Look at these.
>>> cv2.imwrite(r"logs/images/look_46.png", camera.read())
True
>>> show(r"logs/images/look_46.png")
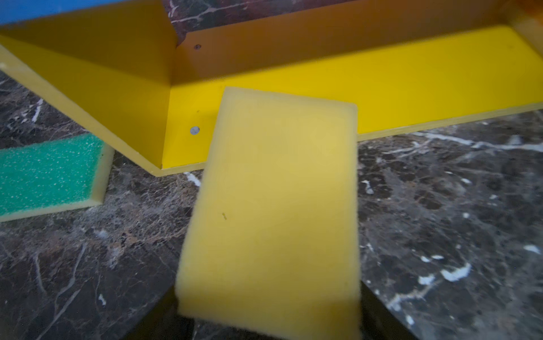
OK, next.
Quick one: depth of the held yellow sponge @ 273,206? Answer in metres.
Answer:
~0.079m
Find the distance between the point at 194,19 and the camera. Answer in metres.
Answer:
~0.308m
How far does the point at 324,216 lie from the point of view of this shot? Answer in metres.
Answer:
~0.077m
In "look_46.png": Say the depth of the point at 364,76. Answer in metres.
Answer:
~0.205m
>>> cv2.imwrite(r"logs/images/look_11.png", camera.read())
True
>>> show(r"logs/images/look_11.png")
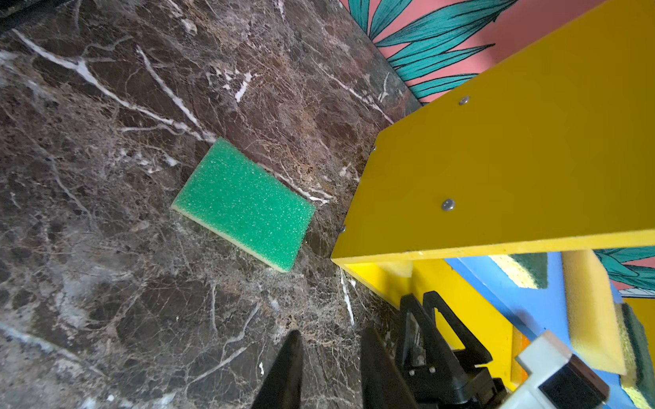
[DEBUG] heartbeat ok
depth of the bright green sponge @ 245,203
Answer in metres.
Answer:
~0.240m
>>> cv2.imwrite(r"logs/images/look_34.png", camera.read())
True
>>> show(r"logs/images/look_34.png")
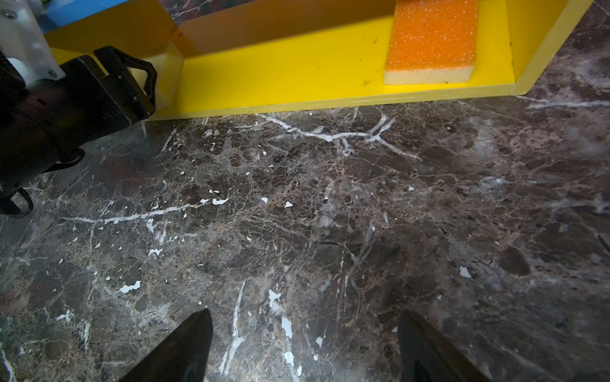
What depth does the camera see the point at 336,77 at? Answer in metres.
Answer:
~0.245m
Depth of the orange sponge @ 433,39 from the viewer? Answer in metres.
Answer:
~0.196m
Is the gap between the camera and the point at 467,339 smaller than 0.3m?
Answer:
yes
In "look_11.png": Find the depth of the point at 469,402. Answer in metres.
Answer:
~0.226m
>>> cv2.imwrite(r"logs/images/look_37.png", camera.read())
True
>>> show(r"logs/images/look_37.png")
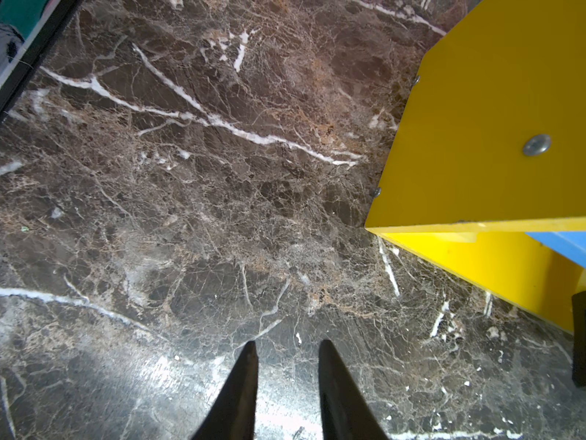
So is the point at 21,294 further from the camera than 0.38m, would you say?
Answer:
no
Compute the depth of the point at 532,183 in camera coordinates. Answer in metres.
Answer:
~0.118m
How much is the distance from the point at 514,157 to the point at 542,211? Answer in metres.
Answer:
~0.035m
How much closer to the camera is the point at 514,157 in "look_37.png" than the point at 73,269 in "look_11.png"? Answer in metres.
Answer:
0.052m
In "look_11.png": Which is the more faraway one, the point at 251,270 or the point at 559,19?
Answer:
the point at 559,19
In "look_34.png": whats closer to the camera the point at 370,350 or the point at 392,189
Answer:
the point at 370,350
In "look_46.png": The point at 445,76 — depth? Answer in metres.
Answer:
~0.195m
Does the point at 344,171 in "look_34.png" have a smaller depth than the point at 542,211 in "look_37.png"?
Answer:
no
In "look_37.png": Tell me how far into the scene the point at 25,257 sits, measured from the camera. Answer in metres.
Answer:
~0.183m
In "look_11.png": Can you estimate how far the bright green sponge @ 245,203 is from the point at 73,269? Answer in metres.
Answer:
~0.120m
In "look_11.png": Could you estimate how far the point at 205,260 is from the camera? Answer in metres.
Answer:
~0.231m
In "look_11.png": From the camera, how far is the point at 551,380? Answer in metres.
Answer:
~0.199m
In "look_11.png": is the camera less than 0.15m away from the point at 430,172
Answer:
no
